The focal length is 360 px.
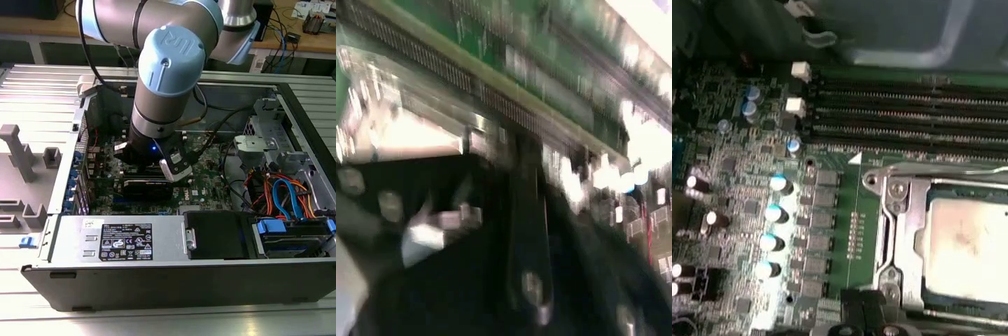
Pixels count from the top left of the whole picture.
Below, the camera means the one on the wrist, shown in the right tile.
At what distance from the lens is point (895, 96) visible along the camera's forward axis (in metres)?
0.189

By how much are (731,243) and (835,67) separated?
0.352 feet

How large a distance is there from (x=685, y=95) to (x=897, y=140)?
4.55 inches

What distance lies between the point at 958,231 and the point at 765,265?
0.288ft

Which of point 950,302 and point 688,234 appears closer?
point 950,302

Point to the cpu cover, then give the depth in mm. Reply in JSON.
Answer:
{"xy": [972, 177], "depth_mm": 173}

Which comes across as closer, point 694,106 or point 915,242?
point 915,242

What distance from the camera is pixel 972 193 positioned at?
0.562ft

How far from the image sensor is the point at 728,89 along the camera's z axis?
20.2cm

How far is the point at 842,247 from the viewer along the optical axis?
17.3 cm

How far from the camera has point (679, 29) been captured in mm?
155

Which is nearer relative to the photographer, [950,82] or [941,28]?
[941,28]

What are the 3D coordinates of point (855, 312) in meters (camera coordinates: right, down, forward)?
(0.006, 0.051, 0.130)

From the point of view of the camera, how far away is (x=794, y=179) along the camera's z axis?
0.184 m

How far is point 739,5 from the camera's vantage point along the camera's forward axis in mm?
158

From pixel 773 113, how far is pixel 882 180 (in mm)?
69

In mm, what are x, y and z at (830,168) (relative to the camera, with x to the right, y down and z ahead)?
(-5, 0, 184)

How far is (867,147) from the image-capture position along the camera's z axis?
18.4 cm
